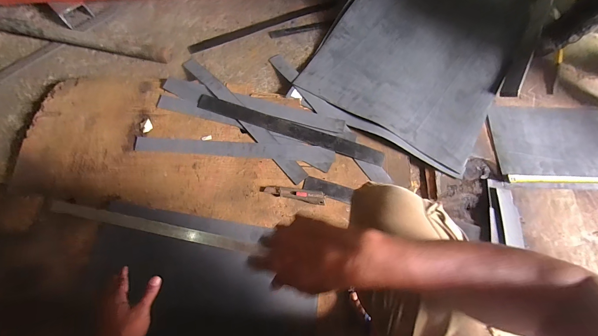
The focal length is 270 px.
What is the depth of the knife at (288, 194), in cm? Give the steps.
Edge pixels: (260, 188), (324, 199)
Actual size across the line of sight ≈ 19.7 cm
Apparent size = √((324 − 260)² + (199 − 188)²) = 65 px
Distance = focal length × actual size ÷ apparent size = 270 × 19.7 ÷ 65 = 81.8 cm
